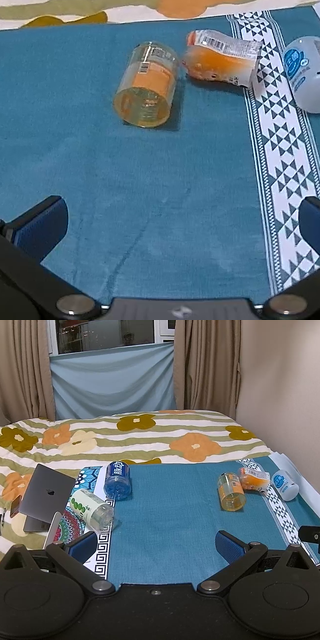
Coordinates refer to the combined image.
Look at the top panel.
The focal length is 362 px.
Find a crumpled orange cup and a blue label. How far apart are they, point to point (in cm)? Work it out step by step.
Crumpled orange cup: pixel (221, 58), depth ≈ 39.6 cm
Blue label: pixel (294, 63), depth ≈ 39.6 cm
Offset in the image plane ≈ 8.4 cm
Depth offset = 39.6 - 39.6 = 0.0 cm
Distance = sqrt(offset in the image plane^2 + depth offset^2) = sqrt(8.4^2 + 0.0^2) = 8.4 cm
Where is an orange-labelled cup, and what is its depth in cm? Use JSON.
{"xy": [148, 90], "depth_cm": 35.7}
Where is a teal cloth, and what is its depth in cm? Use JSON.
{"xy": [88, 165], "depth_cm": 36.8}
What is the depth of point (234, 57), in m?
0.394
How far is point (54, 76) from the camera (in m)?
0.458
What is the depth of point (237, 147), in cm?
37.7
